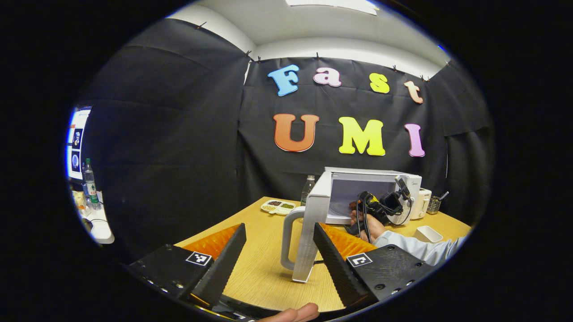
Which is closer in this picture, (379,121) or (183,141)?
(183,141)

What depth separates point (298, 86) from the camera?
93.4cm

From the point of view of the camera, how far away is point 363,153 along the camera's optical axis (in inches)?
33.05

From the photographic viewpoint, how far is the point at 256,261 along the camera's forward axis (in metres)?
0.254

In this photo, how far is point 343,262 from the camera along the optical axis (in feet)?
0.221

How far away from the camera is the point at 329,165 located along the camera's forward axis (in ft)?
2.879

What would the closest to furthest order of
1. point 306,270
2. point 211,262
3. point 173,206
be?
point 211,262 → point 306,270 → point 173,206

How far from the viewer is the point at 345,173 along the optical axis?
0.446 m

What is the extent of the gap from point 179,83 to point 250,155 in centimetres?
71.3

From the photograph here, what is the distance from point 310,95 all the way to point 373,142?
0.586 meters

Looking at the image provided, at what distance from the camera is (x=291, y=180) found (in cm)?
90.6

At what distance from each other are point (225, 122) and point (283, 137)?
15.57 inches

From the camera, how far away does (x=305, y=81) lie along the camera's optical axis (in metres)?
0.925

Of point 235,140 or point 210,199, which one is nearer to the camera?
point 210,199

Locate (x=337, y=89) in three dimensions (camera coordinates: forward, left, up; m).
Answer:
(0.880, -0.394, 0.623)

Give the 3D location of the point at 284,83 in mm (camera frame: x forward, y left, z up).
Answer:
(949, 1, 699)

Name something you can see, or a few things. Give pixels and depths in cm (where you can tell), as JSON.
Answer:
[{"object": "wooden tabletop", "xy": [264, 264], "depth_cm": 25.1}, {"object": "white appliance", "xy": [423, 201]}, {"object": "white cup", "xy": [427, 233]}, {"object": "water bottle", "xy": [307, 188]}]

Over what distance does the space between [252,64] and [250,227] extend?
1.383 meters
